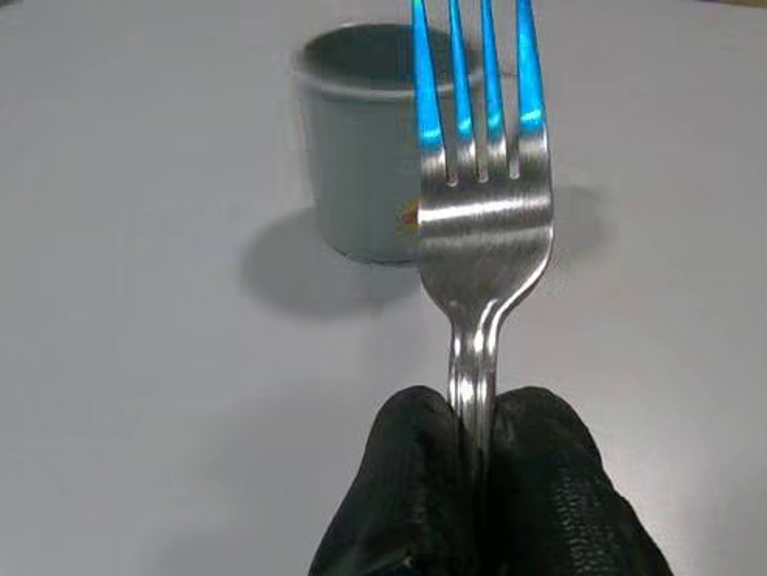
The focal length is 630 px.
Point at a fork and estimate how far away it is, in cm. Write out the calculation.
Location: (485, 210)
Edges: (421, 274), (542, 271)
Size in pixels = √((542 - 421)² + (274 - 271)²) = 121 px
Actual size ≈ 2.2 cm
Depth = focal length × actual size / size in pixels = 630 × 2.2 / 121 = 11.5 cm
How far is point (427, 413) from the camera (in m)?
0.084
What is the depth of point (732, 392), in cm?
24.7
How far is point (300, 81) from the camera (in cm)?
24.7
